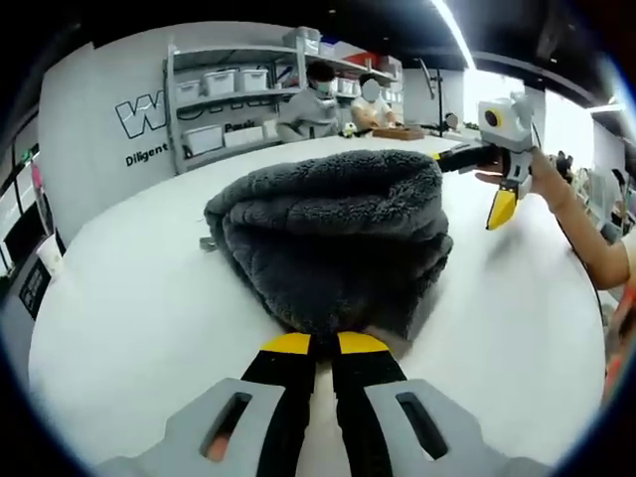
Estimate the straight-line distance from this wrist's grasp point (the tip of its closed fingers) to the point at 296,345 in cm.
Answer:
3.6

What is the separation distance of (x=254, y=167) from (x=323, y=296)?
0.565 metres

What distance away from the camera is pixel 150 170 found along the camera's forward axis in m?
1.668

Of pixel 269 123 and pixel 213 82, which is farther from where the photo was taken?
pixel 269 123

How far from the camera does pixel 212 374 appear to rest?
101 millimetres

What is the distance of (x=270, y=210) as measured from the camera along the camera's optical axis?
0.112 metres

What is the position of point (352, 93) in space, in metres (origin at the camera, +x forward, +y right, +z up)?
(2.721, 0.482, 2.260)

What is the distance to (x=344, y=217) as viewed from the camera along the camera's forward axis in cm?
9.4

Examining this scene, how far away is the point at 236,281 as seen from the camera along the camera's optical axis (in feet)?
0.579

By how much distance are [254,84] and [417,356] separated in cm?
236.2

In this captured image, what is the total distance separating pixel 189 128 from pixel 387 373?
8.804 feet

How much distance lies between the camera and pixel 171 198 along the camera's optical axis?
436 mm

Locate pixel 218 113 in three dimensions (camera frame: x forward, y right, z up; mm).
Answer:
(2007, -1255, 1508)

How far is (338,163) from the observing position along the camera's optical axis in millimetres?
95

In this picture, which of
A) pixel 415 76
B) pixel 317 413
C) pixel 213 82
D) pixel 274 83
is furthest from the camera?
pixel 415 76

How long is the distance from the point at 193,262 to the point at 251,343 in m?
0.132

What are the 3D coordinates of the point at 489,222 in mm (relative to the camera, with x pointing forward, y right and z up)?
(155, 161, 15)

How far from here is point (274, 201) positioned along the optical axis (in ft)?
0.373

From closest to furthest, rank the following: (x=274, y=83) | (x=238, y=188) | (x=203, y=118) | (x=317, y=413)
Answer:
1. (x=317, y=413)
2. (x=238, y=188)
3. (x=203, y=118)
4. (x=274, y=83)

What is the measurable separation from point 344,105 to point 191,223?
3.560 meters

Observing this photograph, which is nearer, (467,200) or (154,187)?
(467,200)

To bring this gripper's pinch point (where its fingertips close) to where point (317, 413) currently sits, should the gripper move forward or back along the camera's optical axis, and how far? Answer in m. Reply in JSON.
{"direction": "back", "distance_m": 0.041}

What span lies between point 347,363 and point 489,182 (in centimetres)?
31.2

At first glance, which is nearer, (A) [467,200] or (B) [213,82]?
(A) [467,200]

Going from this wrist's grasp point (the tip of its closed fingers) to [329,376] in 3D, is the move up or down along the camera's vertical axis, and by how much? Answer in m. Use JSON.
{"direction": "down", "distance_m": 0.030}

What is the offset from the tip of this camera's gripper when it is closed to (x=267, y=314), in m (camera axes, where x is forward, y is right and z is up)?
(0.021, -0.037, -0.006)

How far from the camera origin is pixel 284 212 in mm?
107
